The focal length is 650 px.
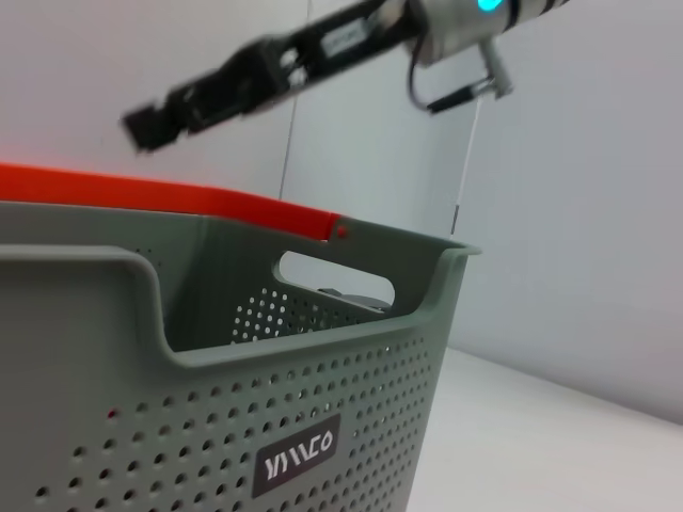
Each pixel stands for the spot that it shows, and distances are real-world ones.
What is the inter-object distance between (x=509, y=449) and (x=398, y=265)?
0.855 ft

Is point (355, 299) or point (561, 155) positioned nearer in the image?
point (355, 299)

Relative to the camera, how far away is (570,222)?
2.832ft

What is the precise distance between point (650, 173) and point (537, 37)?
0.23 metres

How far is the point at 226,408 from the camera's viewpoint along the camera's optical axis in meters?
0.24

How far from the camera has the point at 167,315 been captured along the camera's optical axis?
53.2cm

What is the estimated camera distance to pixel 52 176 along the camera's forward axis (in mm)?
437

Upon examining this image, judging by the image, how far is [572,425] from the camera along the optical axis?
0.72 m

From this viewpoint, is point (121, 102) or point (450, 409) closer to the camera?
point (121, 102)

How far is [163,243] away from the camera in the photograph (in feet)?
1.68

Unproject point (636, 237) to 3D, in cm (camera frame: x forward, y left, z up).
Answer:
(82.2, -37.8, 2.9)

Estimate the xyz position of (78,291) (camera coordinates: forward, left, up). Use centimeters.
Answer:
(18.2, 7.1, -0.9)

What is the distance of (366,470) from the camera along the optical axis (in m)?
0.35

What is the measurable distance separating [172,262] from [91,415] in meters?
0.33

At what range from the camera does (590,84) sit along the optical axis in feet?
2.76

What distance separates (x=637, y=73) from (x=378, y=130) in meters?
0.34

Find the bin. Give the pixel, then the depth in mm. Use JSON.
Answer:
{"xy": [212, 426], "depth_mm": 240}

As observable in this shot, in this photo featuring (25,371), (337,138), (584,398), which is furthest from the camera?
(584,398)
